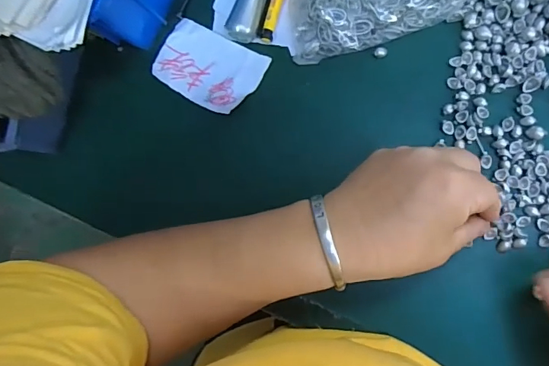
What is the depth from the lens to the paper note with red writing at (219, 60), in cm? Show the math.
Edge pixels: (162, 46), (255, 90)
Physical size across the line of sight ≈ 7.6 cm
Apparent size = √((255 - 162)² + (90 - 46)²) = 103 px
Focal length ≈ 430 px
Distance from the camera = focal length × physical size / apparent size = 430 × 7.6 / 103 = 31.7 cm
